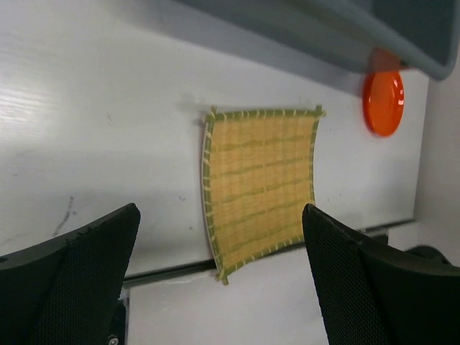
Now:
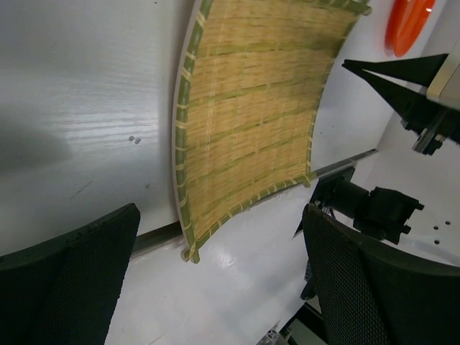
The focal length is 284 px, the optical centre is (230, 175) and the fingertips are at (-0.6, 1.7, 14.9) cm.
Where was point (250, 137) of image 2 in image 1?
[258, 199]
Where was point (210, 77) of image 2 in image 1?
[221, 162]
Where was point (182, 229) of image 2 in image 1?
[214, 258]
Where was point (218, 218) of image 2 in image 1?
[243, 257]
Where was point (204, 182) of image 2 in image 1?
[227, 228]
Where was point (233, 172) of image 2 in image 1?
[250, 224]
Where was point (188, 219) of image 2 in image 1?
[217, 251]
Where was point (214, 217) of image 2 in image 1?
[239, 256]
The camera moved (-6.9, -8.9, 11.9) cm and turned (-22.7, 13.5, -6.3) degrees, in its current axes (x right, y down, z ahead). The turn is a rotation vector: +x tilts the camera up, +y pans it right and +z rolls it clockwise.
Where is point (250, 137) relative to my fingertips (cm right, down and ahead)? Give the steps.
Match in image 1: (258, 199)
Lens distortion: small
Corrected for the turn = (258, 199) rotated by (22.7, -13.5, 6.3) degrees = (193, 82)
Disparity in x = 193 - 250 = -57 px
Pixels from centre = 193 - 230 = -37 px
Depth = (focal length * move right - pixels from centre * move ahead) / disparity = (284 * (-6.9) - (-37) * 11.9) / (-57) = (-1959.6 - (-440.3)) / (-57) = -1519.3 / (-57) = 26.7 cm
Right of the camera = (x - centre x) * depth / focal length = (250 - 230) * 26.7 / 284 = 1.9 cm
Down from the camera = (y - centre y) * depth / focal length = (137 - 175) * 26.7 / 284 = -3.6 cm
From the fingertips = (right, down, depth) - fingertips = (1.9, -3.6, 26.7) - (-0.6, 1.7, 14.9) = (2.5, -5.3, 11.8) cm
Between the fingers? no
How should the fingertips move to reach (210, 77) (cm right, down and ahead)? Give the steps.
Match in image 1: (221, 162)
Lens distortion: small
Corrected for the turn = (221, 162) rotated by (22.7, -13.5, 6.3) degrees = (155, 32)
Disparity in x = 155 - 210 = -55 px
Pixels from centre = 155 - 230 = -75 px
Depth = (focal length * move right - pixels from centre * move ahead) / disparity = (284 * (-6.9) - (-75) * 11.9) / (-55) = (-1959.6 - (-892.5)) / (-55) = -1067.1 / (-55) = 19.4 cm
Right of the camera = (x - centre x) * depth / focal length = (210 - 230) * 19.4 / 284 = -1.4 cm
Down from the camera = (y - centre y) * depth / focal length = (77 - 175) * 19.4 / 284 = -6.7 cm
From the fingertips = (right, down, depth) - fingertips = (-1.4, -6.7, 19.4) - (-0.6, 1.7, 14.9) = (-0.8, -8.4, 4.5) cm
Between the fingers? no
